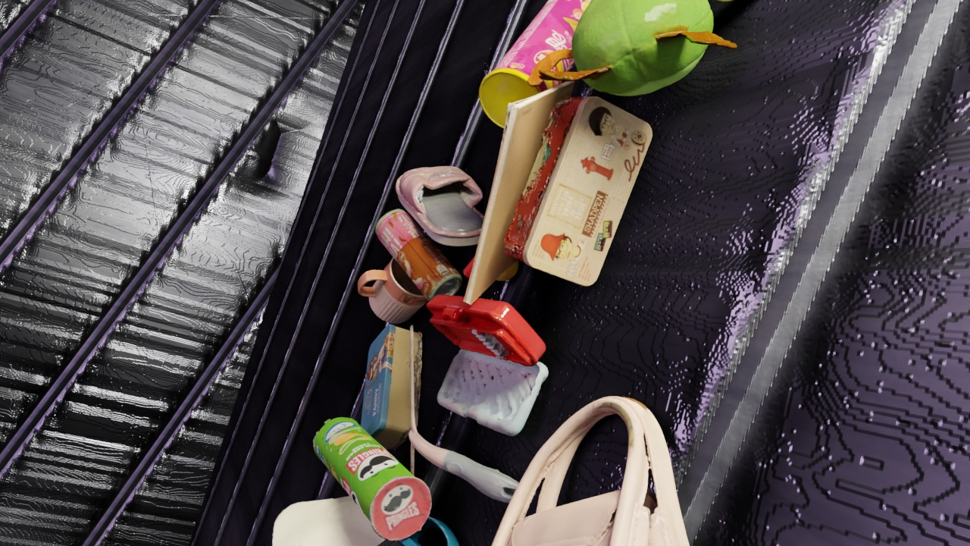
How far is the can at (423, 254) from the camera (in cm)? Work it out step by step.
Edge pixels: (383, 215), (452, 295)
Actual size ~ 15.1 cm
Size in the image = sqrt((452 - 383)**2 + (295 - 215)**2) = 106 px
Focal length ~ 700 px
Depth = focal length * actual size / size in the image = 700 * 15.1 / 106 = 99.7 cm
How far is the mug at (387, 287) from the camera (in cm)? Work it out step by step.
Edge pixels: (369, 270), (408, 319)
Actual size ~ 9.6 cm
Size in the image = sqrt((408 - 369)**2 + (319 - 270)**2) = 63 px
Depth = focal length * actual size / size in the image = 700 * 9.6 / 63 = 106.7 cm
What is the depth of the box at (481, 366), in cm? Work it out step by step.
Edge pixels: (489, 299), (489, 428)
Actual size ~ 14.2 cm
Size in the image = 428 - 299 = 129 px
Depth = focal length * actual size / size in the image = 700 * 14.2 / 129 = 77.1 cm
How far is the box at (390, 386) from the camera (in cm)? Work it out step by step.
Edge pixels: (399, 326), (387, 449)
Actual size ~ 17.9 cm
Size in the image = sqrt((399 - 387)**2 + (449 - 326)**2) = 124 px
Depth = focal length * actual size / size in the image = 700 * 17.9 / 124 = 101.0 cm
